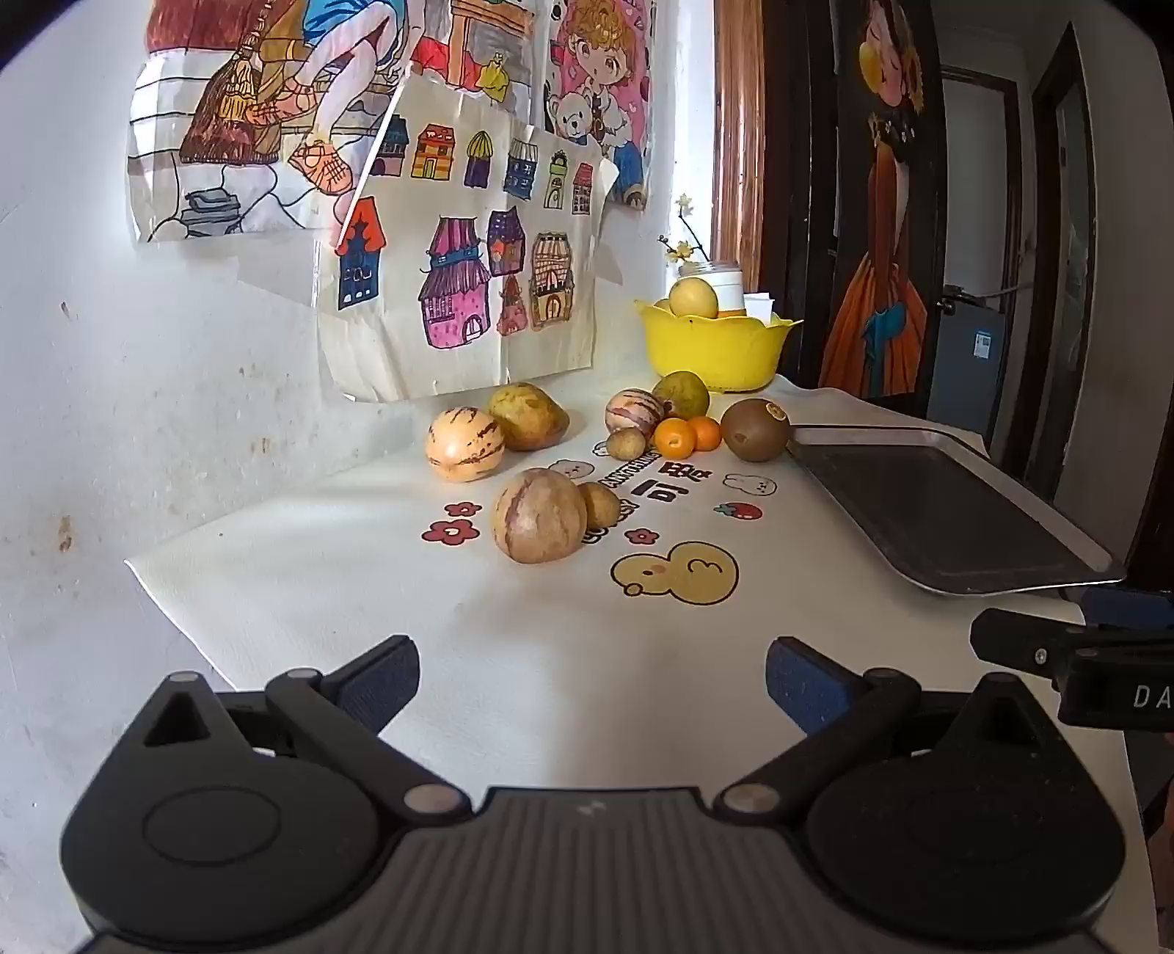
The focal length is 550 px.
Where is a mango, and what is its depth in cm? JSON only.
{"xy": [529, 416], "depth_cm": 39.8}
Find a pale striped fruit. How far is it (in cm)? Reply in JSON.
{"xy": [465, 444], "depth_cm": 33.7}
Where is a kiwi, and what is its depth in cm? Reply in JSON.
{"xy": [756, 430], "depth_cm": 40.4}
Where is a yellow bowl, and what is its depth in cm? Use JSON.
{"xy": [708, 352], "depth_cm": 60.3}
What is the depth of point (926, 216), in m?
1.104
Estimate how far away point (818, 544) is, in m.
0.302
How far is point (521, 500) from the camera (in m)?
0.256
